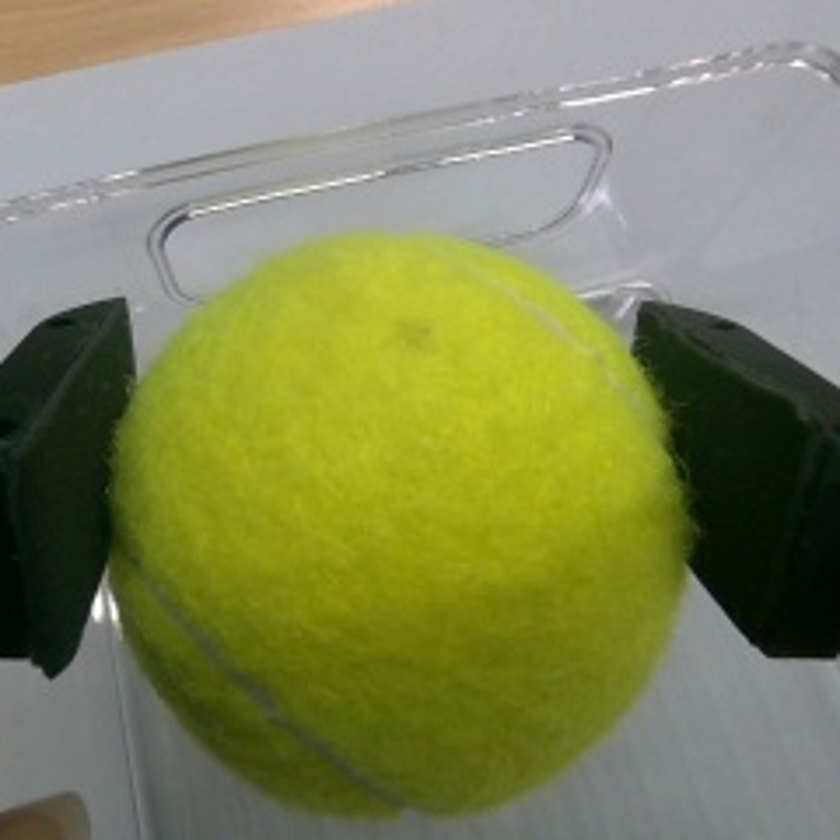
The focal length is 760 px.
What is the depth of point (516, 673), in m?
0.08
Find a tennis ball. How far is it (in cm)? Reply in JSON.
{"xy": [400, 519], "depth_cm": 7.6}
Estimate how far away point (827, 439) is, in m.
0.07
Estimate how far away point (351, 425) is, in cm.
7.9
